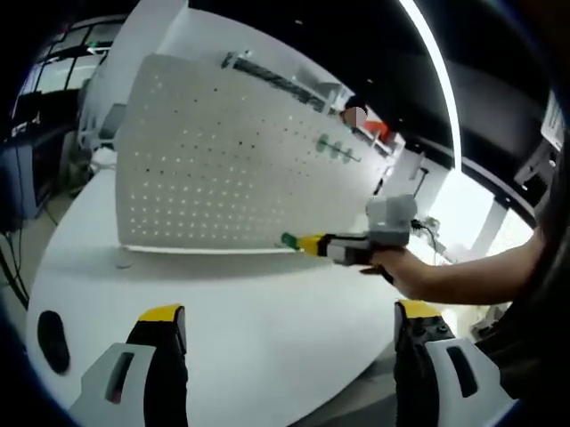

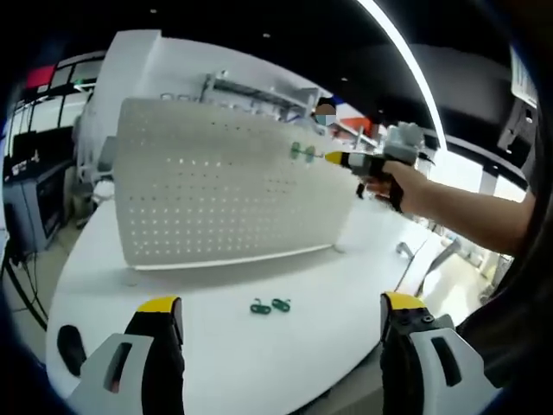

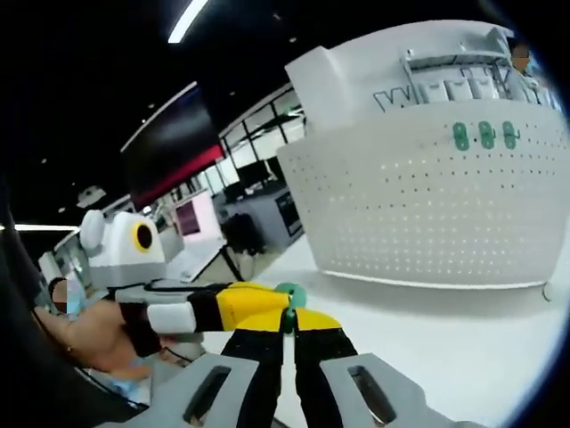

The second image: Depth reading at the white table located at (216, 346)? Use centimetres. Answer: Roughly 23.6 cm.
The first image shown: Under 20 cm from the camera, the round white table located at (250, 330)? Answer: No.
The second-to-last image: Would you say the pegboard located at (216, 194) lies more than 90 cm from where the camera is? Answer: No.
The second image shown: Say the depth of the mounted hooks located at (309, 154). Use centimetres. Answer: Roughly 45.9 cm.
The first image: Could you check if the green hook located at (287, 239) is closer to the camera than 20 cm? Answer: No.
